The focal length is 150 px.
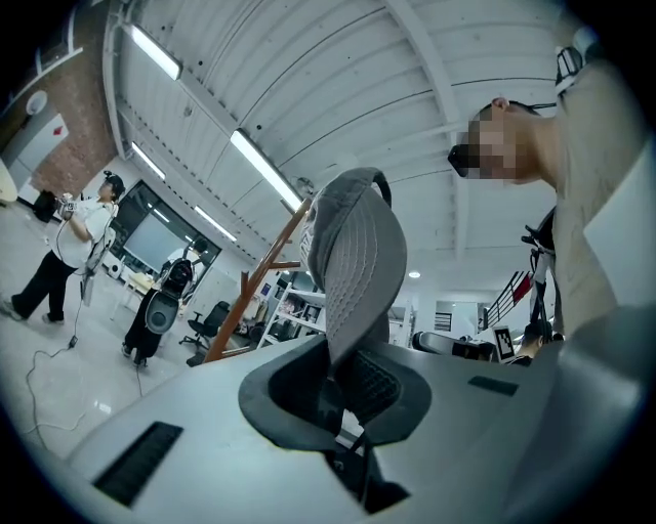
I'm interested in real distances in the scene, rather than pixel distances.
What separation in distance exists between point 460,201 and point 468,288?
2480 mm

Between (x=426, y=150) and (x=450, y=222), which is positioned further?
(x=450, y=222)

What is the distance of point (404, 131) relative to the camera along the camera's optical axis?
102.7 cm

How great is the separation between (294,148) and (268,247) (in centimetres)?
278.8

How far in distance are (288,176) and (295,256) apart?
2236 millimetres

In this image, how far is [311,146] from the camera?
143.3 cm

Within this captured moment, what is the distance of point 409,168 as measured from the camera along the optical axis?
128.5 cm

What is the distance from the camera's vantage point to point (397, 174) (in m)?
1.39

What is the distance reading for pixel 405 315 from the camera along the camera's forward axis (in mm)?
1379

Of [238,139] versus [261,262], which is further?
[238,139]

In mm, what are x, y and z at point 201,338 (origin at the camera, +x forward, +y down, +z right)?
(2807, 1810, -2918)

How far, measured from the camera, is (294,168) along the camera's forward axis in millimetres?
1729

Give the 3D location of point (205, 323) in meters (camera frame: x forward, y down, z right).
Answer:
(2.641, 1.332, -2.548)

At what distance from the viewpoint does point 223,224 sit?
3.60 m

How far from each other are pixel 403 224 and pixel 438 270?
834 mm

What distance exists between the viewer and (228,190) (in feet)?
8.11

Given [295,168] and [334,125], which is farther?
[295,168]

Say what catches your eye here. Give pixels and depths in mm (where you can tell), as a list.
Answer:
- cap (358, 255)
- stand (246, 296): 374 mm
